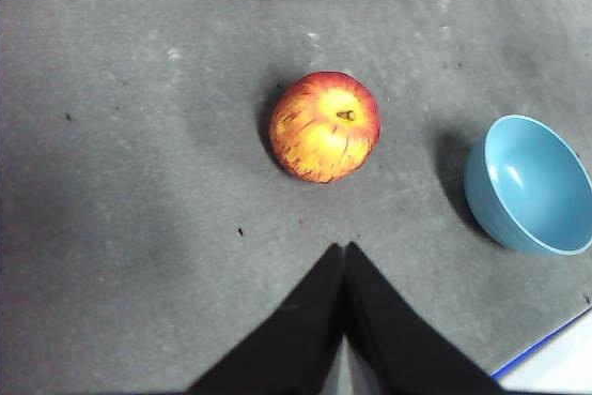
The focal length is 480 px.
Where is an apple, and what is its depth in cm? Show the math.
Position in the image: (326, 119)
Endpoints: (292, 172), (357, 80)
Span in the image = √((357 − 292)² + (172 − 80)²) = 113 px
Physical span ≈ 7.7 cm
Depth = focal length × physical span ÷ span in the image = 480 × 7.7 ÷ 113 = 32.7 cm
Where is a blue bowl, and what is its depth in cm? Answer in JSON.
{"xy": [530, 194], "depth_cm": 45.0}
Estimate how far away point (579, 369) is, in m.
0.401
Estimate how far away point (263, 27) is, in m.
0.402
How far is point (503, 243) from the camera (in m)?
0.386
